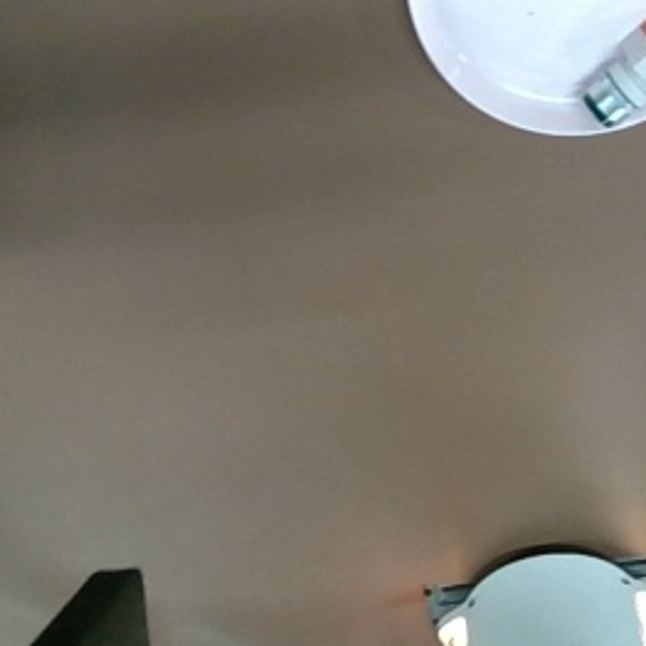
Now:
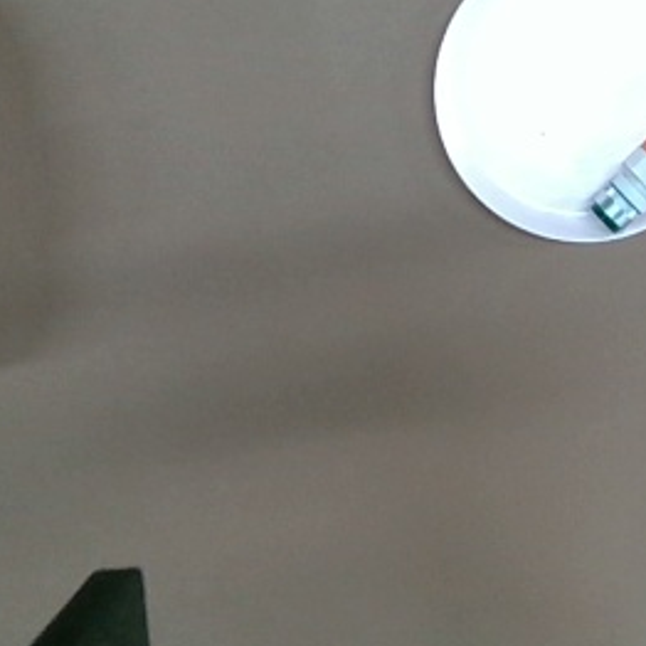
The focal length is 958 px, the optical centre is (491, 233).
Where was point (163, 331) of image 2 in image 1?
[113, 226]
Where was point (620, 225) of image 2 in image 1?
[612, 120]
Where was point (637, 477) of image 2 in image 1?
[615, 341]
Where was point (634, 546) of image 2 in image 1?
[609, 397]
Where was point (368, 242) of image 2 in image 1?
[334, 131]
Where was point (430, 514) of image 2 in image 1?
[409, 379]
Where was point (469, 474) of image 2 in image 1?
[448, 345]
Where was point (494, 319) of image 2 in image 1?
[473, 204]
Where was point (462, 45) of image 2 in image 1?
out of view
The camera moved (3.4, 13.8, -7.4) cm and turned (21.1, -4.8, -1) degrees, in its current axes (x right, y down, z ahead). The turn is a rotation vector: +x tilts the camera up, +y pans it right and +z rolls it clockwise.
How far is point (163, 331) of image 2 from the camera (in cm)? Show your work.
In image 1: (113, 226)
Lens distortion: small
With the camera's turn undone = (113, 226) rotated by (-21.1, 4.8, 1) degrees = (179, 583)
Parallax in y = 583 − 331 = 252 px
Pixels from centre = 583 − 233 = 350 px
Depth = (focal length × move down − pixels from centre × move ahead) / parallax = (958 × 13.8 − 350 × (-7.4)) / 252 = (13220.4 − (-2590)) / 252 = 15810.4 / 252 = 62.7 cm
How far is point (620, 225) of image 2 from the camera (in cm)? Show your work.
In image 1: (612, 120)
Lens distortion: small
With the camera's turn undone = (612, 120) rotated by (-21.1, 4.8, 1) degrees = (699, 483)
Parallax in y = 483 − 225 = 258 px
Pixels from centre = 483 − 233 = 250 px
Depth = (focal length × move down − pixels from centre × move ahead) / parallax = (958 × 13.8 − 250 × (-7.4)) / 258 = (13220.4 − (-1850)) / 258 = 15070.4 / 258 = 58.4 cm
